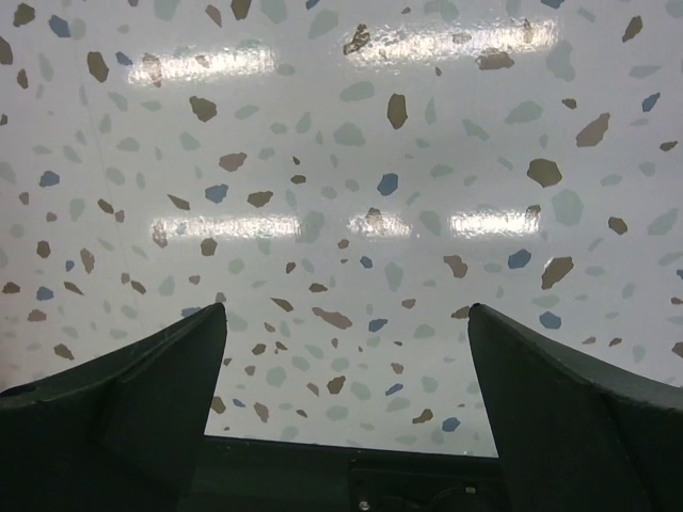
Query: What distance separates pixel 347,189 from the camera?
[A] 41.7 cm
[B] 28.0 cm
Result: [B]
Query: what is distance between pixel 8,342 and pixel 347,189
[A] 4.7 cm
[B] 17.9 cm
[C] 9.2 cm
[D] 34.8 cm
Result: [D]
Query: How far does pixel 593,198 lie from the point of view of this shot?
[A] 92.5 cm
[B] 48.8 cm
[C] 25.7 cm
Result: [C]
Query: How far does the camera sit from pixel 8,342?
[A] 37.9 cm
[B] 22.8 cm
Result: [A]
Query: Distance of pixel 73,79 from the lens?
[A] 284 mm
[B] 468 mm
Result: [A]
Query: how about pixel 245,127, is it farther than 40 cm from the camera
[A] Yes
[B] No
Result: [B]
